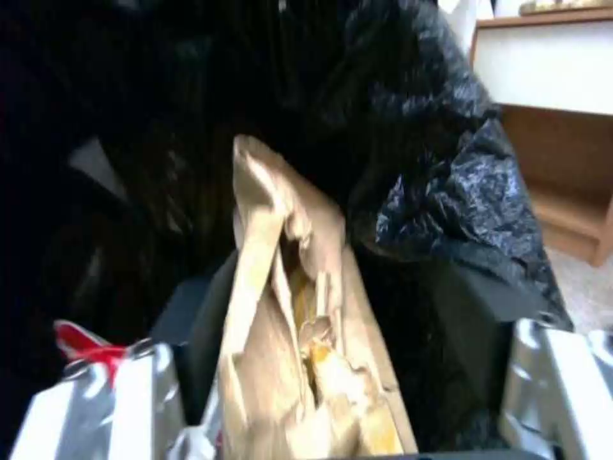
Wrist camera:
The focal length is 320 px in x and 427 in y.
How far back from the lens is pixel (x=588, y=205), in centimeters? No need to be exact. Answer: about 86 centimeters
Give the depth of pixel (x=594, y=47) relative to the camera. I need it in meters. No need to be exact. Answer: about 0.71 meters
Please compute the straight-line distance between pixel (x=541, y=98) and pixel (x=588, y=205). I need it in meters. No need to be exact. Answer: about 0.27 meters
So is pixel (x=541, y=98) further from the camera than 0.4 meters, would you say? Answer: yes
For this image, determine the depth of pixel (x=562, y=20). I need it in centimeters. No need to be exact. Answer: about 74 centimeters
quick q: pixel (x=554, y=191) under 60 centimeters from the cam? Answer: no
